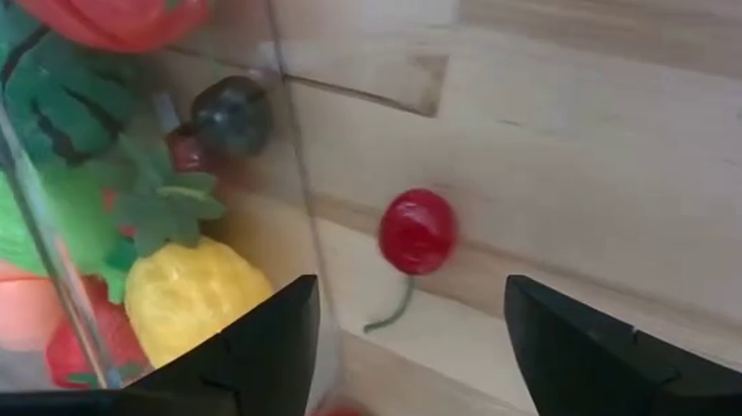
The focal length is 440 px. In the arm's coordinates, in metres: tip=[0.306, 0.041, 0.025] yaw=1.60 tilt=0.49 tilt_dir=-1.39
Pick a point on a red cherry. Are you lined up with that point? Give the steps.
Red cherry: pixel (418, 230)
Going straight down, the gripper lands at: (466, 242)
Error right in the picture ≈ -0.010 m
Error up in the picture ≈ 0.008 m
Picture right, in the arm's axes = (cos(yaw), sin(yaw)) = (cos(1.60), sin(1.60)) = (-0.029, 1.000)
Picture up, in the arm's axes = (-sin(yaw), cos(yaw)) = (-1.000, -0.029)
Move = error right × picture right + error up × picture up = -0.010 × (-0.029, 1.000) + 0.008 × (-1.000, -0.029) = (-0.008, -0.010) m
New position = tip + move = (0.306, 0.041) + (-0.008, -0.010) = (0.298, 0.031) m
Length of the move = √((-0.008)² + (-0.010)²) = 0.013 m
Lined up (within 0.02 m)? 0.013 < 0.02, so yes
